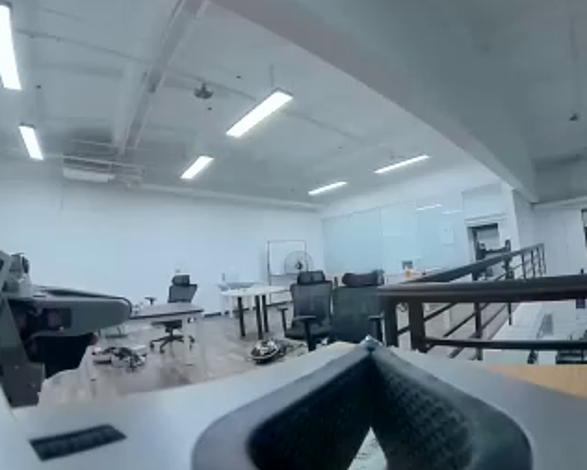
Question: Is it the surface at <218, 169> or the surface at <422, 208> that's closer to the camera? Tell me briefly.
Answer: Going with the surface at <422, 208>.

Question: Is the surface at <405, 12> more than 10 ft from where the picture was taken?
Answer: No.

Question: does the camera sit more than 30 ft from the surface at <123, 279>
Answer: No.

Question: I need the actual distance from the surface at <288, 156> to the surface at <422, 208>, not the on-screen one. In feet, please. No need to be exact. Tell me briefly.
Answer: Just about 10 ft.

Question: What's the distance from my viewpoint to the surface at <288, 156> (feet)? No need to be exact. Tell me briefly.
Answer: 19 ft.

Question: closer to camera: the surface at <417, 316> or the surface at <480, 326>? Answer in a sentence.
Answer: I'd say the surface at <417, 316>.

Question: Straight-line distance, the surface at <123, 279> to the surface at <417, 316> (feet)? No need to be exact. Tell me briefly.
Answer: Roughly 17 ft in a straight line.

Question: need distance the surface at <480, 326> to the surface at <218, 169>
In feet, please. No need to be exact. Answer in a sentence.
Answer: They're about 18 ft apart.

